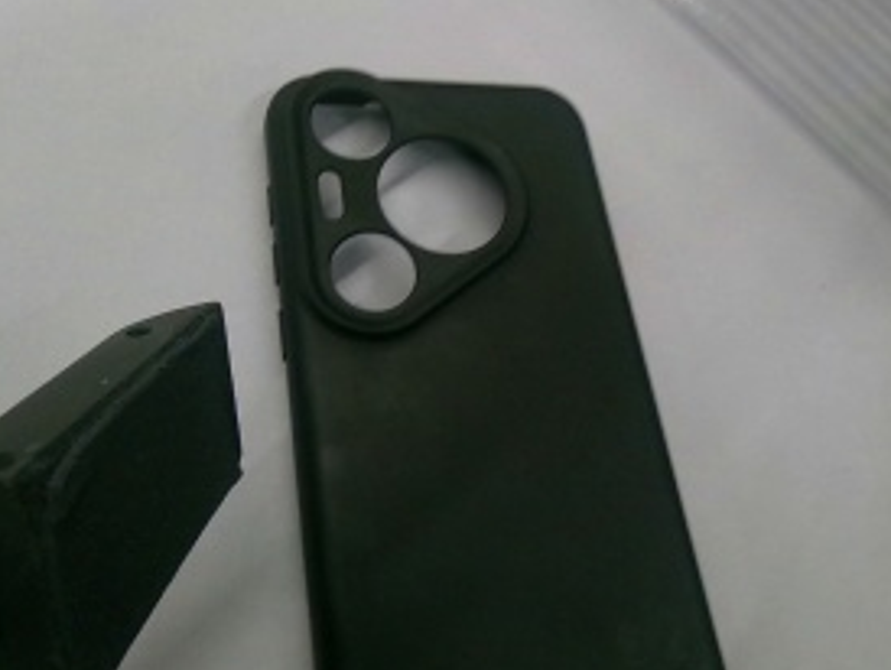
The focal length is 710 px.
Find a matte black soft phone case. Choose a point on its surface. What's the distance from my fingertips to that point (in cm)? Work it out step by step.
Where the fingertips would meet: pixel (563, 331), depth: about 11.2 cm
Matte black soft phone case: pixel (508, 587), depth: about 13.2 cm
Forward = object depth - fingertip depth = 13.2 - 11.2 = 2.0 cm
Right of the fingertips: about -0.8 cm
Down from the fingertips: about 4.8 cm
Straight-line distance = sqrt(forward^2 + right^2 + down^2) = sqrt(2.0^2 + (-0.8)^2 + 4.8^2) = 5.3 cm
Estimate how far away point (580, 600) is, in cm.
13.5
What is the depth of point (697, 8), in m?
0.221
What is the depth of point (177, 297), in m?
0.143
